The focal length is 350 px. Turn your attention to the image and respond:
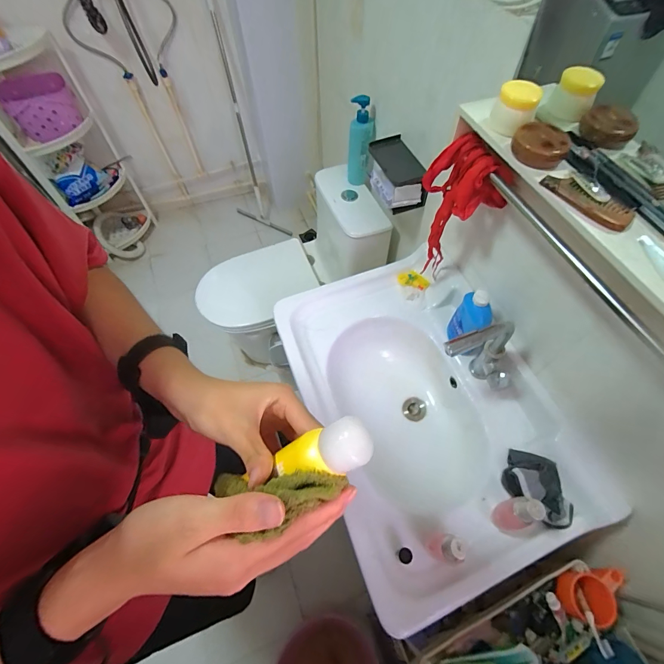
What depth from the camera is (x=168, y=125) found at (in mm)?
1859

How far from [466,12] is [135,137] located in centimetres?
191.2

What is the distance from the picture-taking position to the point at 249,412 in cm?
30.0

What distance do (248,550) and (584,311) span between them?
2.043ft

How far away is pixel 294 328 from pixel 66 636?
27.92 inches

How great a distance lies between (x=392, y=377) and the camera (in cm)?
95.9

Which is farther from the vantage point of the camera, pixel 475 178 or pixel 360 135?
pixel 360 135

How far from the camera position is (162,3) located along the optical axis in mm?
1439

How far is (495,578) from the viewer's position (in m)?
0.637

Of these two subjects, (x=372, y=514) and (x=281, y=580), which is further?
(x=281, y=580)

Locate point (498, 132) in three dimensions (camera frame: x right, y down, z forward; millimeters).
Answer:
(261, -312, 516)

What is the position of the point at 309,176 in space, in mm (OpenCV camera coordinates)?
(-126, -927, 2034)

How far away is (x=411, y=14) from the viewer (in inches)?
31.25

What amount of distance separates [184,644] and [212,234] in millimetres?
1960

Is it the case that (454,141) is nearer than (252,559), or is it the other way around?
(252,559)

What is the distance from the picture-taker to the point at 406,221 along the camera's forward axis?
103.4 cm

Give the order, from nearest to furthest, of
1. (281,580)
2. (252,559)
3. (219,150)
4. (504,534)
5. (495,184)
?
(252,559) → (495,184) → (504,534) → (281,580) → (219,150)

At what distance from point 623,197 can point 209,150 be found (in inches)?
88.29

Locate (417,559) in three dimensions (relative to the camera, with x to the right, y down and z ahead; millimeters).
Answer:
(158, 411, 655)

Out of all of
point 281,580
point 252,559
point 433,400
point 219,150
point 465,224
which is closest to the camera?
point 252,559

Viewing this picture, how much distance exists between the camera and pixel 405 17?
2.691 feet

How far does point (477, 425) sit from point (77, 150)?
7.132 ft

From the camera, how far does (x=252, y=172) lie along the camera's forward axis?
2184 millimetres
